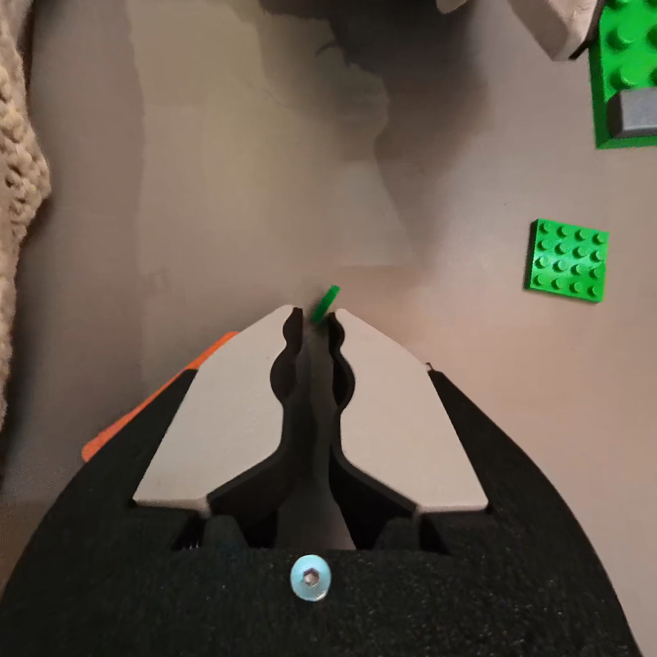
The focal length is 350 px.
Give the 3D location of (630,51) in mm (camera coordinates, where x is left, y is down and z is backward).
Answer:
(-60, -55, -73)

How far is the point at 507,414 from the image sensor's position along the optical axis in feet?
0.485

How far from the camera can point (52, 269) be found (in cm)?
14.1

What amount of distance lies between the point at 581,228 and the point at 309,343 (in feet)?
0.430

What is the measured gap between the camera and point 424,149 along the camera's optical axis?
163 millimetres

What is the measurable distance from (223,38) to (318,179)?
0.267ft

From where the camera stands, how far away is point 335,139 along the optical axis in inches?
6.30

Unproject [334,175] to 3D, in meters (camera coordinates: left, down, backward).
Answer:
(-0.002, -0.068, -0.158)

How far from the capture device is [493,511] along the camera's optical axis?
62 mm

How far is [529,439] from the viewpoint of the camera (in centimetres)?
14.7

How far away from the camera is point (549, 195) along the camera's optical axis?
0.164m

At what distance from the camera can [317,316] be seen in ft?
0.475

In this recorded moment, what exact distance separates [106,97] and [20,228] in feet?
0.240

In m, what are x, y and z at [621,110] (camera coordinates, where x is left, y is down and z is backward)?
(-0.055, -0.041, -0.069)

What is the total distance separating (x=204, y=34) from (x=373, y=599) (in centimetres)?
21.8

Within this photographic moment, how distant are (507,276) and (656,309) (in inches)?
2.69

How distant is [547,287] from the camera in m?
0.155
